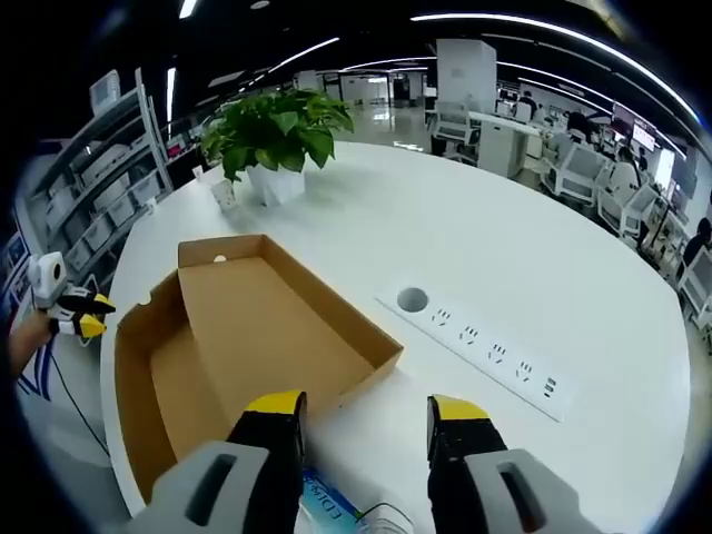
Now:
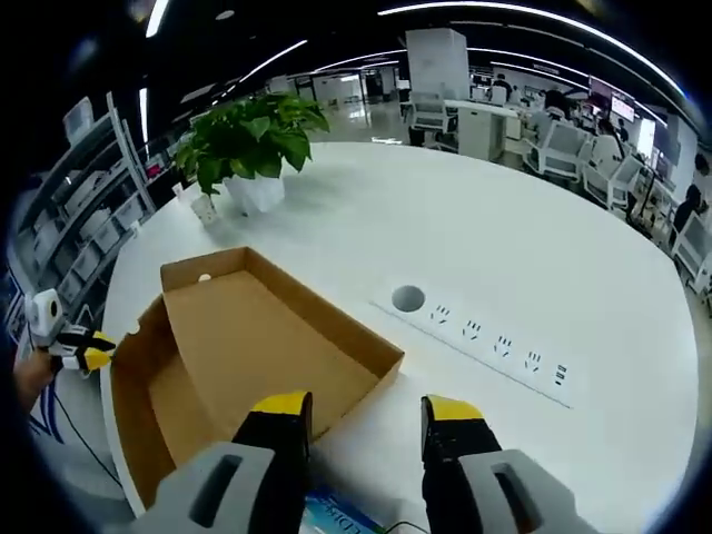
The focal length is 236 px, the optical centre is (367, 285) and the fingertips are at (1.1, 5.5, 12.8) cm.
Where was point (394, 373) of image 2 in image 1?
[390, 365]
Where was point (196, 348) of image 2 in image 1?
[208, 324]
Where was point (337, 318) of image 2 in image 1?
[343, 310]
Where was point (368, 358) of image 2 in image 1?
[368, 349]
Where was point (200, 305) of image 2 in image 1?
[215, 285]
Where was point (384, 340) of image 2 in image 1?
[385, 334]
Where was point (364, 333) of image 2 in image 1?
[367, 325]
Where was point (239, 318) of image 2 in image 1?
[251, 300]
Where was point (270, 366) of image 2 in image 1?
[277, 347]
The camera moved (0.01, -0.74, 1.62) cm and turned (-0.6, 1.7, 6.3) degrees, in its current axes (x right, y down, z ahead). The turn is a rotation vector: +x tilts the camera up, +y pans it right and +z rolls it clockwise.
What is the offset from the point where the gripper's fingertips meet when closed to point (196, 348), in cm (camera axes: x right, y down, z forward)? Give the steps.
Match in image 1: (208, 324)
Lens distortion: too large to triangulate
Depth by eye ≈ 18.2 cm
Right of the camera ≈ -17.0 cm
Down from the camera ≈ 6.3 cm
Offset = (right, down, depth) - fingertips = (-17.0, 6.3, 18.2) - (1.1, 5.5, 12.8) = (-18.1, 0.8, 5.4) cm
Would closing now pinch that exact spot? no
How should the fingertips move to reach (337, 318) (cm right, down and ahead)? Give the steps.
Match in image 1: (343, 310)
Lens distortion: small
Corrected for the turn = (343, 310) rotated by (0.6, -1.7, -6.3) degrees = (339, 310)
Shift in y = 310 - 318 = -8 px, too small to triangulate
Depth by eye ≈ 24.2 cm
Right of the camera = (x - centre x) · depth / focal length = (337 - 367) · 24.2 / 236 = -3.1 cm
Down from the camera = (y - centre y) · depth / focal length = (318 - 285) · 24.2 / 236 = 3.4 cm
Offset = (right, down, depth) - fingertips = (-3.1, 3.4, 24.2) - (1.1, 5.5, 12.8) = (-4.2, -2.1, 11.4) cm
Would closing now pinch that exact spot? no
